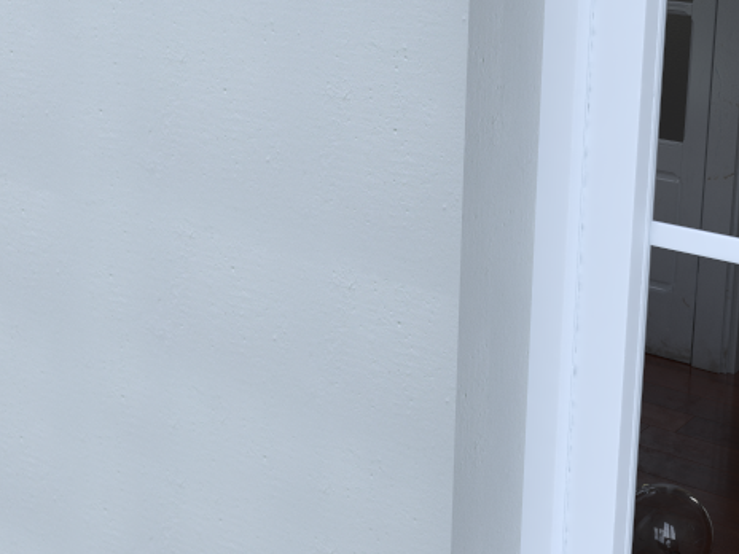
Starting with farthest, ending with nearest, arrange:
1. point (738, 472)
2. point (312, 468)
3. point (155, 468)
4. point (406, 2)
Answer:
point (738, 472) → point (155, 468) → point (312, 468) → point (406, 2)

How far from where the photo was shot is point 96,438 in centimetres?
200

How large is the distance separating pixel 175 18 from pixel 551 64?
618mm

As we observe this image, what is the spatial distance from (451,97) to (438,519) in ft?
1.63

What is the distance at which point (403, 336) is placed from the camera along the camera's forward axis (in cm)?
162

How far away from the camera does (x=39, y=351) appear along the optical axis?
2.03 meters

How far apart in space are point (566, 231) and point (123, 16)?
0.74m

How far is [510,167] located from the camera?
1.26 m

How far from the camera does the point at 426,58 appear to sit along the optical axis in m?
1.51

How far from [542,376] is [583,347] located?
0.05m

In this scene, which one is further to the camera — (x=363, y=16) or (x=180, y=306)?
(x=180, y=306)

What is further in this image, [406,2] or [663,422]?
[663,422]

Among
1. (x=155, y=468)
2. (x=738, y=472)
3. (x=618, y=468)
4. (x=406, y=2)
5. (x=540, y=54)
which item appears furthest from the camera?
(x=738, y=472)

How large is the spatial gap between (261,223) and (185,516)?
454 mm

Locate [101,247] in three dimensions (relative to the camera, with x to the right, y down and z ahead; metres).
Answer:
(-0.36, -0.04, 1.90)

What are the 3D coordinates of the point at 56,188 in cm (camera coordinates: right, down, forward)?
(-43, -12, 193)

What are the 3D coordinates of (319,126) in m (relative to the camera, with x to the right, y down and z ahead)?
(-0.06, -0.17, 1.62)

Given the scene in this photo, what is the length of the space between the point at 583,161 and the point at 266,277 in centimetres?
56

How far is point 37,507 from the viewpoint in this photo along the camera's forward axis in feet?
6.97

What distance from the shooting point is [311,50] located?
1598 mm

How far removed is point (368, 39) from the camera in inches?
60.8

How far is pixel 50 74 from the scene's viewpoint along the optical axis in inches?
73.8

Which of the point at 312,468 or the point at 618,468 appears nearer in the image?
the point at 618,468
